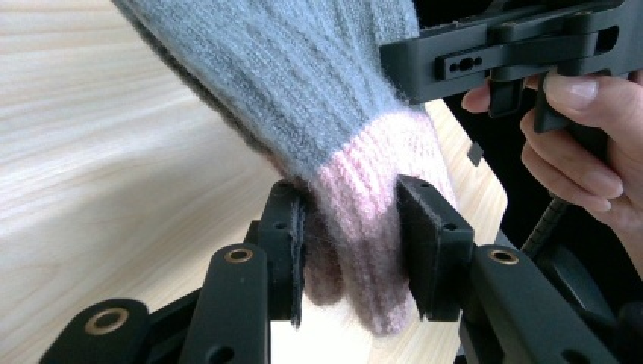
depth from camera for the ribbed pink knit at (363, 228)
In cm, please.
8.5 centimeters
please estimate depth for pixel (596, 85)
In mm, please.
125 millimeters
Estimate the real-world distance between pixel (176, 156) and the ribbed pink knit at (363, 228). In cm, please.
15.4 centimeters
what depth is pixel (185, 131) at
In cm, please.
21.1 centimeters
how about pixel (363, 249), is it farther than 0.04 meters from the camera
yes
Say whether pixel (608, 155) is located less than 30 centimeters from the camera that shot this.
yes
